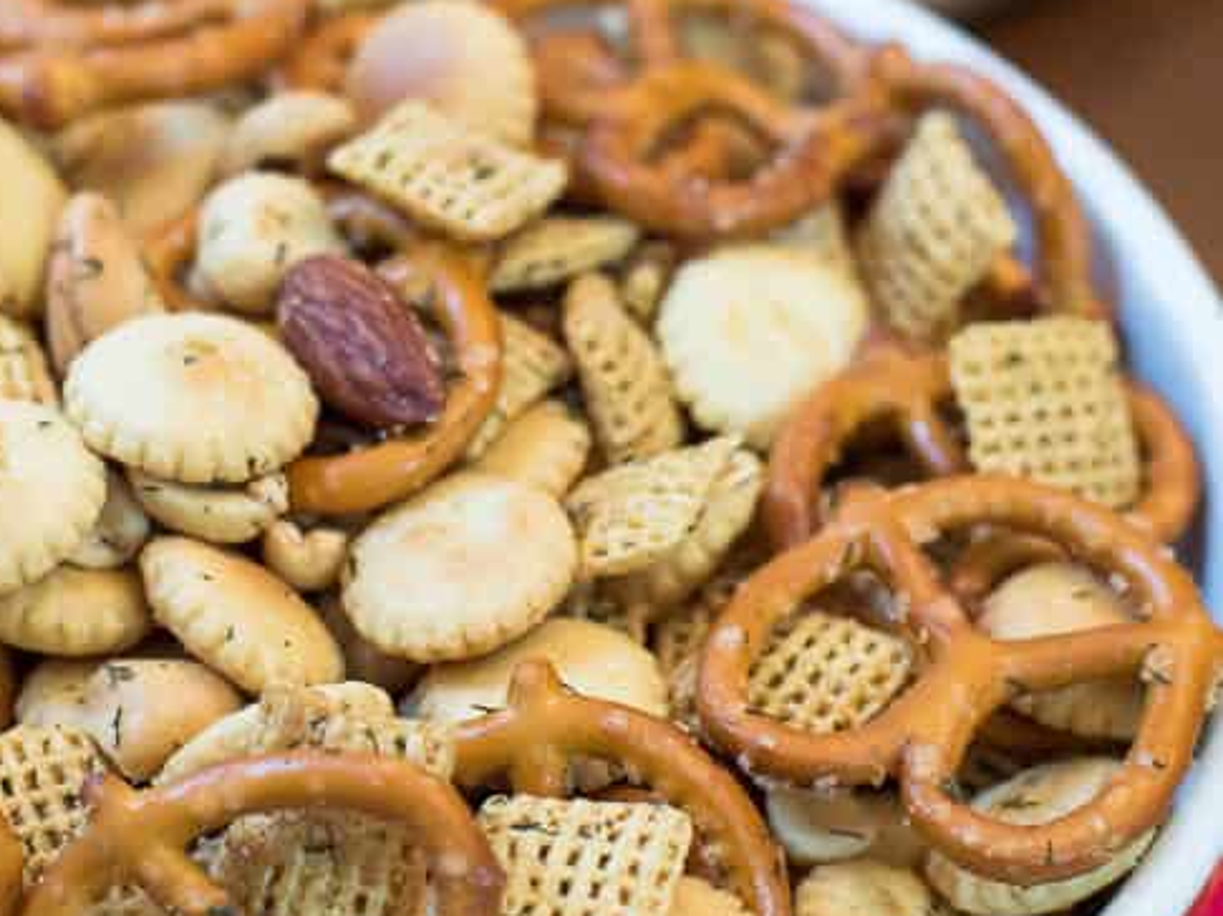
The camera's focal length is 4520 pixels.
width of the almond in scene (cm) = 1.2
